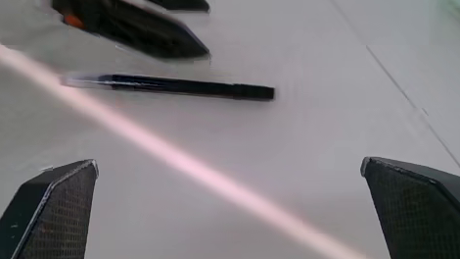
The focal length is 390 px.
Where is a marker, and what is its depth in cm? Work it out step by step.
Position in the image: (178, 86)
Endpoints: (61, 77), (274, 94)
Size in pixels = sqrt((274 - 61)^2 + (94 - 77)^2) = 214 px
True size ≈ 16.1 cm
Distance from the camera = focal length * true size / size in pixels = 390 * 16.1 / 214 = 29.3 cm
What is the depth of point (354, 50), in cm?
33.5
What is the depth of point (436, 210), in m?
0.072
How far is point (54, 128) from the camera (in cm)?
26.4
